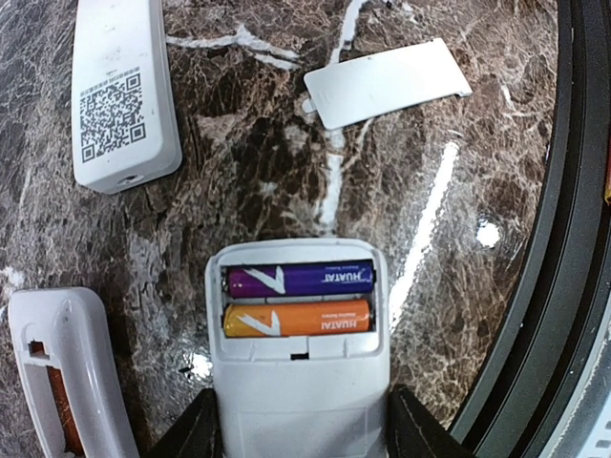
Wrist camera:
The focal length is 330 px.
Looking at the image, how far left or right of the fingertips is the long white remote at (126, 143) (mm)? Answer: left by 56 millimeters
What's the along-axis gap between the gripper tips and the long white remote at (126, 143) (mm)? Answer: about 30 millimeters
